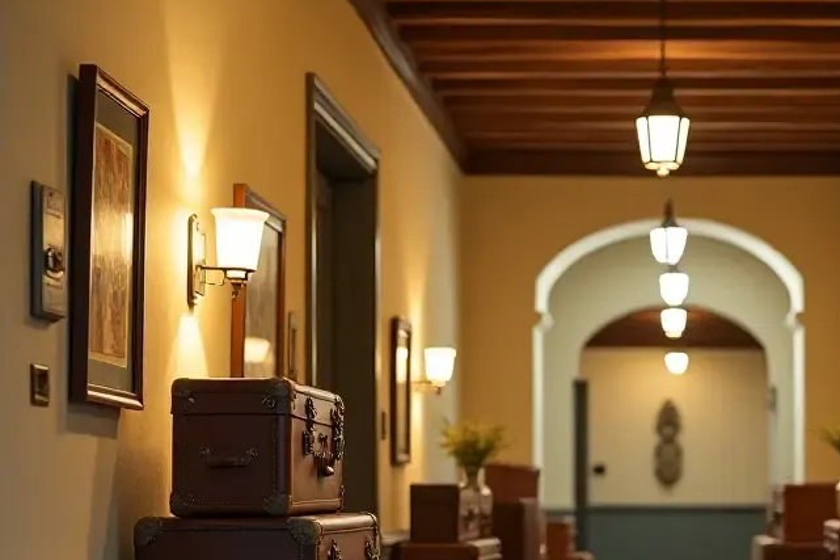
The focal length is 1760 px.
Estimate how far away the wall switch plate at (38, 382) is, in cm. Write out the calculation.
Endpoints: (40, 364), (40, 407)
Actual span ≈ 8.8 cm
Apparent span = 407 − 364 = 43 px
Depth = focal length × actual span / apparent span = 1760 × 8.8 / 43 = 360.2 cm
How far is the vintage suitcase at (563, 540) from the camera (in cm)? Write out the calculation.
Endpoints: (561, 516), (561, 558)
Actual span ≈ 29.3 cm
Apparent span = 558 − 516 = 42 px
Depth = focal length × actual span / apparent span = 1760 × 29.3 / 42 = 1227.8 cm
